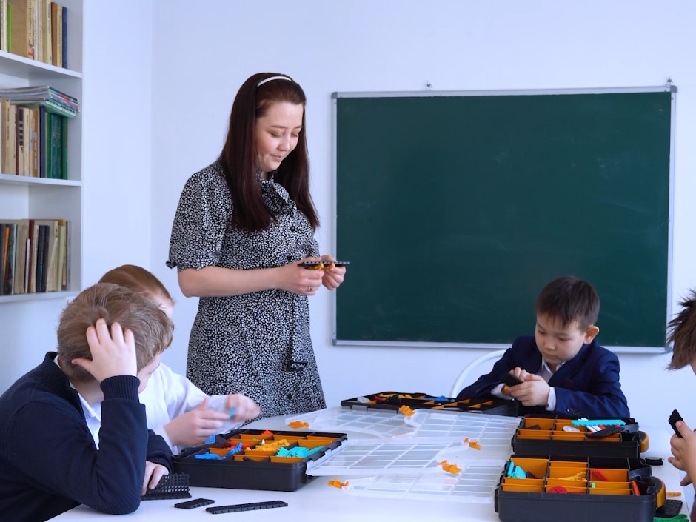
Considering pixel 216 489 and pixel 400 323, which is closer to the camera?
pixel 216 489

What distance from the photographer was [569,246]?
381cm

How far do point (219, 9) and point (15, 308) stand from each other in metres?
1.60

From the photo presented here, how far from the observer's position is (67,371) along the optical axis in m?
1.55

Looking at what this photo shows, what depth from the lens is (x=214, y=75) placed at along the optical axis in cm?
418

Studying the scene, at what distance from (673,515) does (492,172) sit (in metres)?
2.57

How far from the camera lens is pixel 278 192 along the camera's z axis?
2.38 metres

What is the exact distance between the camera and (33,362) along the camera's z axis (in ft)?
11.7

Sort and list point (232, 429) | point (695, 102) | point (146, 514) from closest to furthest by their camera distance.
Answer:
point (146, 514) → point (232, 429) → point (695, 102)

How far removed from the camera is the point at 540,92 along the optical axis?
12.6 ft

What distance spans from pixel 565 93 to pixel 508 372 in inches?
65.3

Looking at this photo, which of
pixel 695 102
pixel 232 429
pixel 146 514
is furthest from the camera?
pixel 695 102

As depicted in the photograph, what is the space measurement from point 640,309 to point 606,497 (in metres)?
2.64

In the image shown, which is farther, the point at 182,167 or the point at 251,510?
the point at 182,167

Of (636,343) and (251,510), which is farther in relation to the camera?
(636,343)

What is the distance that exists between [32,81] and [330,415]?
7.17ft

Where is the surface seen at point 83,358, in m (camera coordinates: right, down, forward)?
(-0.42, 0.16, 1.51)

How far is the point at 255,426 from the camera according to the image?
81.3 inches

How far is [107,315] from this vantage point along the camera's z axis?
1.52m

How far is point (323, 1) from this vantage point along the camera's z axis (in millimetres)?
4038

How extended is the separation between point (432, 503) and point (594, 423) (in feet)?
1.84

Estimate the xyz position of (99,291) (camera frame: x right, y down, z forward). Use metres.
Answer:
(-0.41, 0.05, 1.59)

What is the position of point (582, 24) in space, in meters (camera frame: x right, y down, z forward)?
(0.95, -0.96, 3.80)
